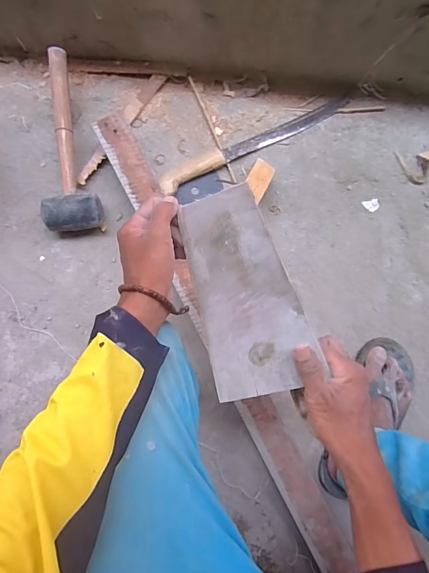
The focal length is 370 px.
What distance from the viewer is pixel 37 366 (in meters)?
0.626

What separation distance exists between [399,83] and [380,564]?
2.493ft

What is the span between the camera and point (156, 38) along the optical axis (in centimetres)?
64.9

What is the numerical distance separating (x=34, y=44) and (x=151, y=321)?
2.025 feet

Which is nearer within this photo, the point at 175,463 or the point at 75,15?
the point at 175,463

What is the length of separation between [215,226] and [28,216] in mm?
431

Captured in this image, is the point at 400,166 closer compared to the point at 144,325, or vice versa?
the point at 144,325

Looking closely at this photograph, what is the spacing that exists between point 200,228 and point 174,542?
29.5 cm

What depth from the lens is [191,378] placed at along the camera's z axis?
40.2cm

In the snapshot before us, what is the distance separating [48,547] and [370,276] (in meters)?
0.632

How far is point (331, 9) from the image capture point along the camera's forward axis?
0.564 m

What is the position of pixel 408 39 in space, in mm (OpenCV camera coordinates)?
(315, -401, 600)

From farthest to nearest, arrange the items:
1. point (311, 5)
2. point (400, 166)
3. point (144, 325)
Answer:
point (400, 166)
point (311, 5)
point (144, 325)

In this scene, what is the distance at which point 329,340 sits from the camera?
41.1cm

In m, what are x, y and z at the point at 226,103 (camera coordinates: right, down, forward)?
(0.023, -0.350, 0.708)

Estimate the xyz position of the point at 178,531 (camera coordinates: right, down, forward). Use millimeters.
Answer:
(-33, 223, 336)

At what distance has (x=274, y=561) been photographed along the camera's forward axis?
0.621 metres

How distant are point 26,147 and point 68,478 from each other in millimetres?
588

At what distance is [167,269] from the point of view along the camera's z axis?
0.359 meters

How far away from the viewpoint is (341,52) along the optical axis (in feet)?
2.132

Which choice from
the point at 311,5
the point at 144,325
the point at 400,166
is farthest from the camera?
the point at 400,166

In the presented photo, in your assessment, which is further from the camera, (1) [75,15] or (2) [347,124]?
(2) [347,124]

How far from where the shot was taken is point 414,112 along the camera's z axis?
0.739 meters
